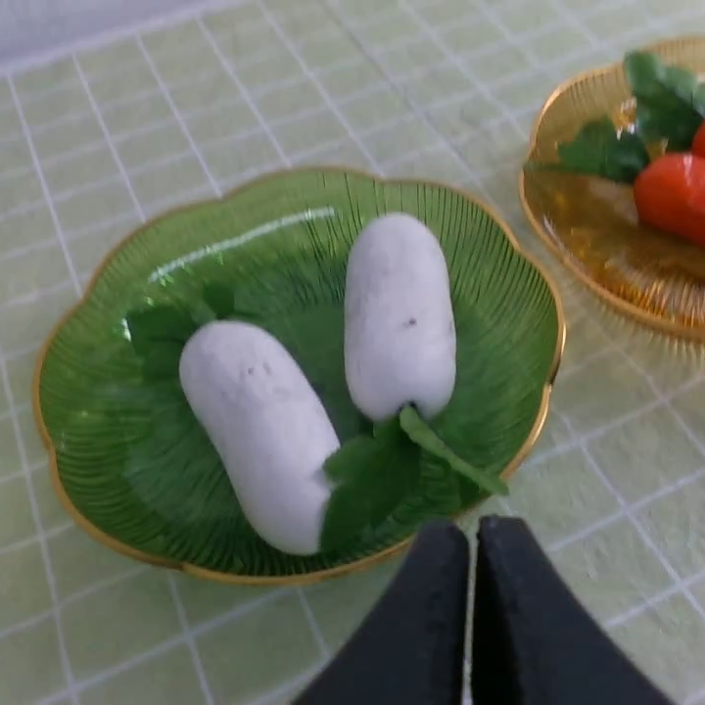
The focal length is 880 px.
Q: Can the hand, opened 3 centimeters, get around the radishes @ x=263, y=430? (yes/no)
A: No.
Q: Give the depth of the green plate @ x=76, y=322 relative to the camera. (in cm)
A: Roughly 43.9 centimeters.
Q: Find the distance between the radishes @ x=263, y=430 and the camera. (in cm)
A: Roughly 36.8 centimeters.
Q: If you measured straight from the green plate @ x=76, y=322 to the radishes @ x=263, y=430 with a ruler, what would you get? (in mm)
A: Roughly 137 millimeters.
